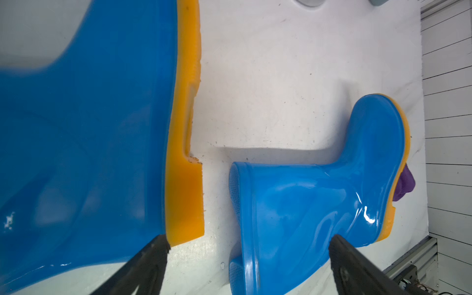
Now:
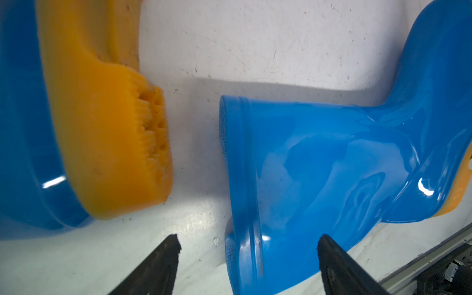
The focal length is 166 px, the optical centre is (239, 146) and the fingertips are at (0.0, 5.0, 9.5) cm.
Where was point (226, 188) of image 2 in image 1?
[231, 223]
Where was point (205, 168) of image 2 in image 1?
[218, 208]
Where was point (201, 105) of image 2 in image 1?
[218, 164]
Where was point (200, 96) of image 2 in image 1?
[218, 159]
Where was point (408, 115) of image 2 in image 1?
[352, 170]
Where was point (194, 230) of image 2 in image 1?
[207, 257]
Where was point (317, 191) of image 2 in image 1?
[294, 225]
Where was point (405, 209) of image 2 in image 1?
[356, 237]
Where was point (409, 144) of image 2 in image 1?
[353, 190]
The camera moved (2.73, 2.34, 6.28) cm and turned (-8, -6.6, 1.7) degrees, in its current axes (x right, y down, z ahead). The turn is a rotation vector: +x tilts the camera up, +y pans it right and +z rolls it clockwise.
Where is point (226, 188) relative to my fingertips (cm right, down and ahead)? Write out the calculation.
Same point in image 1: (231, 223)
Lens distortion: small
With the camera's turn undone = (231, 223) rotated by (8, 6.6, -1.7) degrees = (252, 196)
Shift in x = 252 − 226 = 26 px
Pixels from centre = 252 − 239 = 13 px
Depth = (focal length × move right − pixels from centre × move ahead) / shift = (166 × 2.73 − 13 × 6.28) / 26 = (453.18 − 81.64) / 26 = 371.54 / 26 = 14.3 cm
Right of the camera ≈ -1.2 cm
Down from the camera ≈ 3.4 cm
Offset = (right, down, depth) − fingertips = (-1.2, 3.4, 14.3) − (0.0, 5.0, 9.5) = (-1.2, -1.6, 4.8) cm
If I closed now, would that point be between the fingertips? no
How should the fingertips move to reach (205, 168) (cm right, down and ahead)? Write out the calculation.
Same point in image 1: (218, 208)
Lens distortion: small
With the camera's turn undone = (218, 208) rotated by (8, 6.6, -1.7) degrees = (239, 183)
Shift in x = 239 − 205 = 34 px
Pixels from centre = 239 − 239 = 0 px
Depth = (focal length × move right − pixels from centre × move ahead) / shift = (166 × 2.73 − 0 × 6.28) / 34 = (453.18 − 0) / 34 = 453.18 / 34 = 13.3 cm
Right of the camera ≈ -2.7 cm
Down from the camera ≈ 1.6 cm
Offset = (right, down, depth) − fingertips = (-2.7, 1.6, 13.3) − (0.0, 5.0, 9.5) = (-2.7, -3.4, 3.8) cm
If I closed now, would that point be between the fingertips? no
